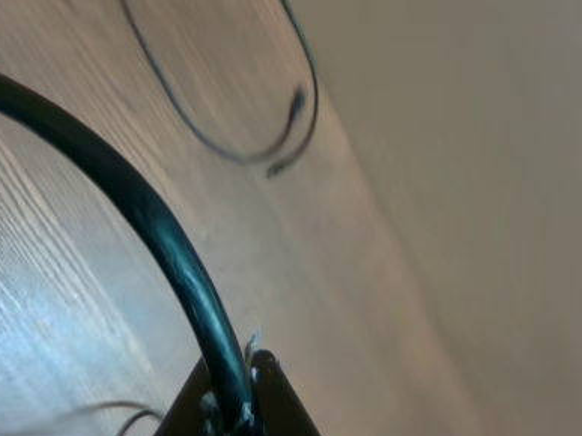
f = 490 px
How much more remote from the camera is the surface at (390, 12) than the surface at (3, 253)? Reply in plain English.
The camera's distance to the surface at (390, 12) is greater than its distance to the surface at (3, 253) by 0.148 meters.
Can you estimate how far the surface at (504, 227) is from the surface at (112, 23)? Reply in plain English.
Measured point to point, the surface at (112, 23) and the surface at (504, 227) are 0.492 meters apart.
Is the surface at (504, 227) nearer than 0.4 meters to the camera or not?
no
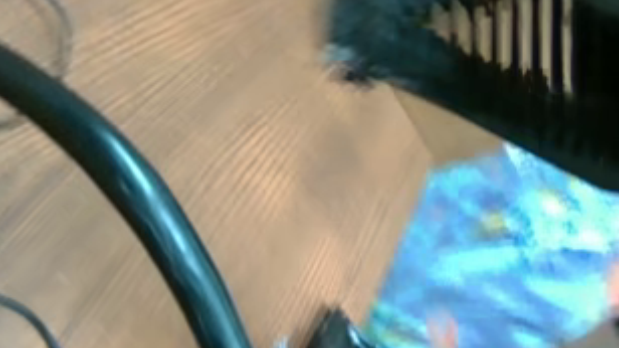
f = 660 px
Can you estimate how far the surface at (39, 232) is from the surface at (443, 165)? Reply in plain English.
Measured point to point, the surface at (443, 165) and the surface at (39, 232) are 0.702 meters apart.
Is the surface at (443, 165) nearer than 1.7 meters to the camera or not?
yes
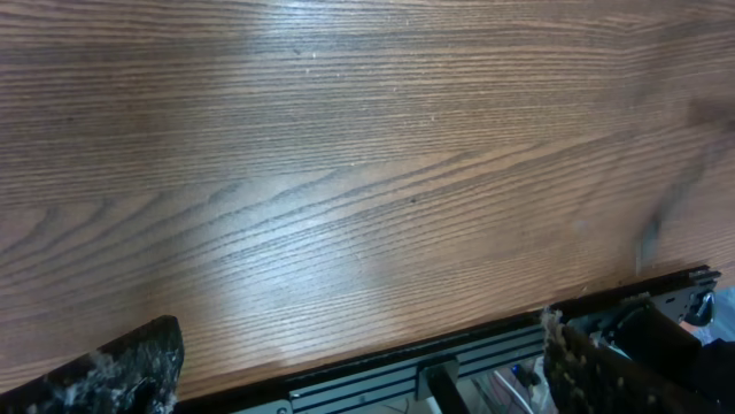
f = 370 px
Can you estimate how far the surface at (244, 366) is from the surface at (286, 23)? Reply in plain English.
Measured point to point, the surface at (286, 23) and the surface at (244, 366) are 0.285 meters apart.
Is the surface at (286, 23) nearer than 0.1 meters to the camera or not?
no
